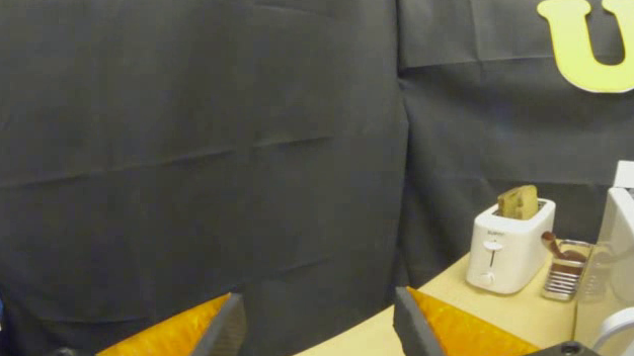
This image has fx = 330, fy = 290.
| the spot at (293, 146) z-depth | 30.9 inches. |
| the spot at (473, 52) camera range | 34.2 inches. |
| nearest pick (the spot at (590, 193), the spot at (445, 335)) | The spot at (445, 335). |
